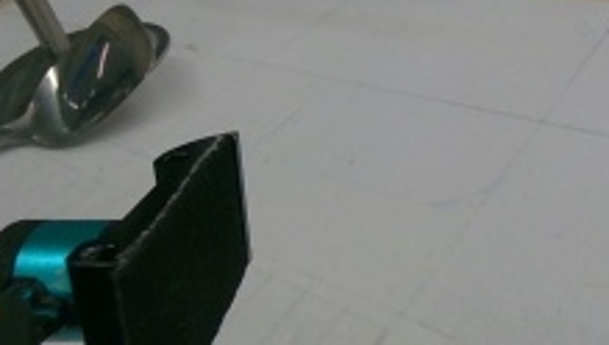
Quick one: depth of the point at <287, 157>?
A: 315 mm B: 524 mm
A
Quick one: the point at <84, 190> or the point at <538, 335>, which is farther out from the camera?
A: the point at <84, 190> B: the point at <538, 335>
A
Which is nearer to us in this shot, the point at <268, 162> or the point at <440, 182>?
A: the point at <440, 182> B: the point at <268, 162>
A
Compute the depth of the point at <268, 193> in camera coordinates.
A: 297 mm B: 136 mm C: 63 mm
A
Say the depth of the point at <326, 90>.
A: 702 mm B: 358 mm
B
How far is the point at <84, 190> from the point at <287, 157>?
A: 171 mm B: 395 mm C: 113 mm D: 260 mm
C
